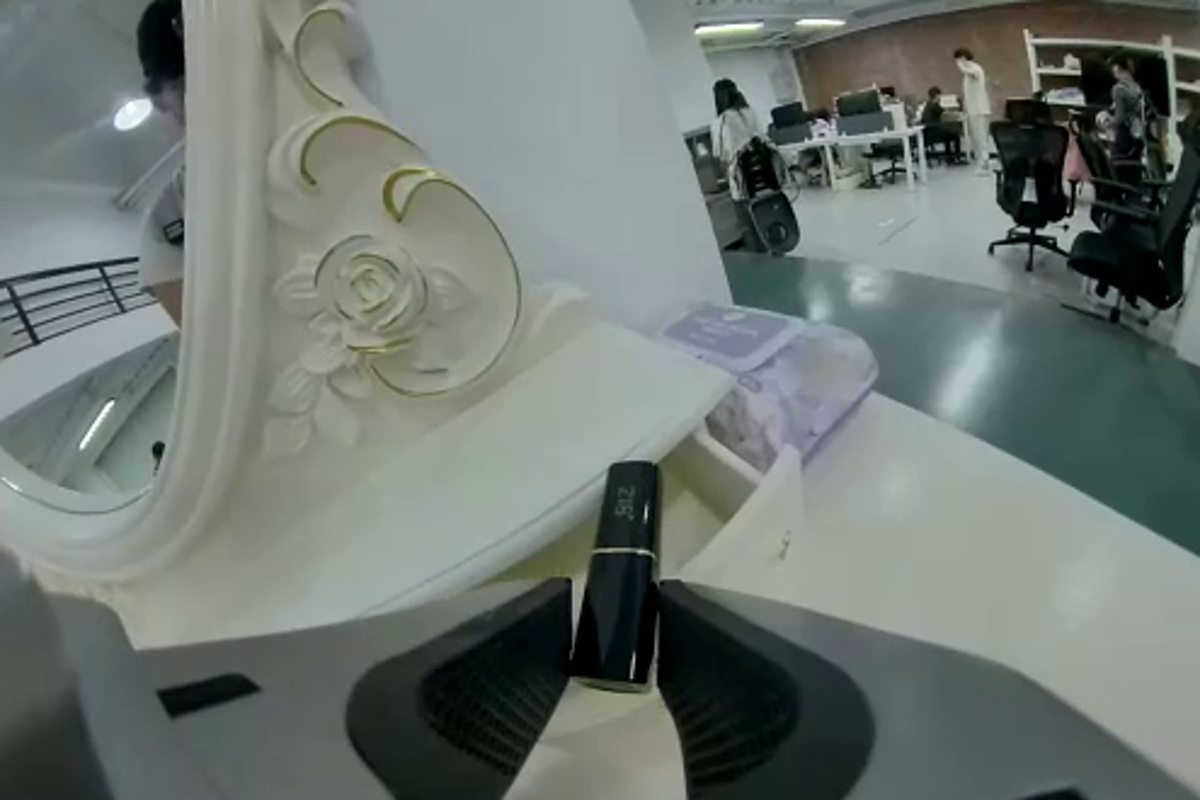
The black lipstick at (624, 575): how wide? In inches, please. 0.9 inches.
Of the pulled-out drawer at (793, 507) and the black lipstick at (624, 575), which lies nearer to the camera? The black lipstick.
